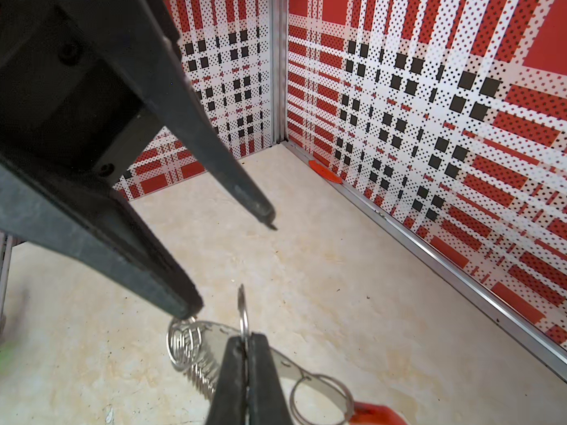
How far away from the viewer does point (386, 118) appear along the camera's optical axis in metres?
0.568

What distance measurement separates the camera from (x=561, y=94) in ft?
1.188

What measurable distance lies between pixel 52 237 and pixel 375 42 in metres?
0.581

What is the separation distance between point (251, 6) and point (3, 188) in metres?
0.714

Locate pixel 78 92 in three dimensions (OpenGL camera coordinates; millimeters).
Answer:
(-69, 38, -83)

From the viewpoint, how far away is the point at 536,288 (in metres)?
0.486

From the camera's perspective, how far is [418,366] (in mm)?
422

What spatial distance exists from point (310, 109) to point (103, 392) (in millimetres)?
698

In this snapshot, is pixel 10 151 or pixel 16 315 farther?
pixel 16 315

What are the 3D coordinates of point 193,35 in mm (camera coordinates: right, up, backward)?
(-202, 372, -583)

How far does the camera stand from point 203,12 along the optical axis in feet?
1.866

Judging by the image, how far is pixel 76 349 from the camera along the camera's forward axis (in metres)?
0.405

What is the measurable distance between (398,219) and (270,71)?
1.580 feet

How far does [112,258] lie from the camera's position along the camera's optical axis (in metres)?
0.073

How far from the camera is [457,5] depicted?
0.400 m

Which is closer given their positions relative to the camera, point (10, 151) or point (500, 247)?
point (10, 151)

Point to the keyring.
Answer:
(242,308)

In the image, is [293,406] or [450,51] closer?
[293,406]
